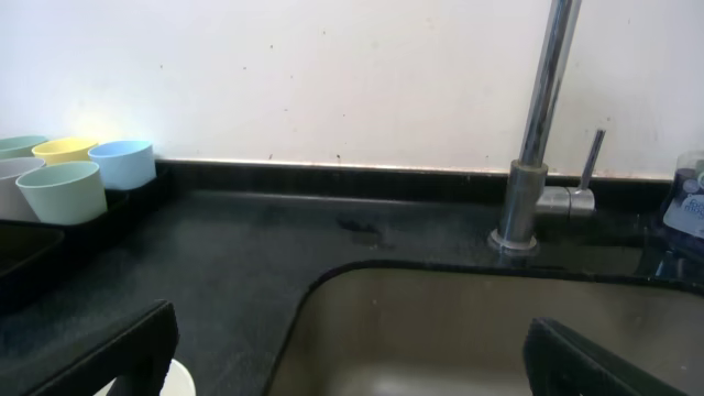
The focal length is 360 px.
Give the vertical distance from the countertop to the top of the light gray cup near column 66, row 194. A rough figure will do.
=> 9 cm
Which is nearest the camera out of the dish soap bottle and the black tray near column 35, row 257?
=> The black tray
